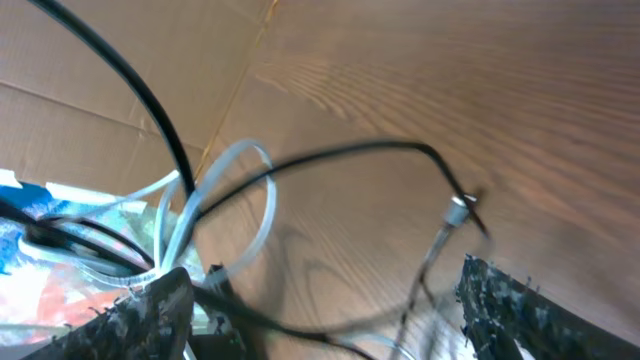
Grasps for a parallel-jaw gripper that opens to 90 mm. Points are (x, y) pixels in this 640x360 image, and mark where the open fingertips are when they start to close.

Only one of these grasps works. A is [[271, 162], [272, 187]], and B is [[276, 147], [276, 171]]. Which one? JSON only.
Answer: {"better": "A", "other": "finger_hits_object"}

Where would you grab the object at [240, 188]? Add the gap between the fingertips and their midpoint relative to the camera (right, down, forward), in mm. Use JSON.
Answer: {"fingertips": [[264, 192], [267, 164]], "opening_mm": 57, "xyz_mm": [-99, 0, 629]}

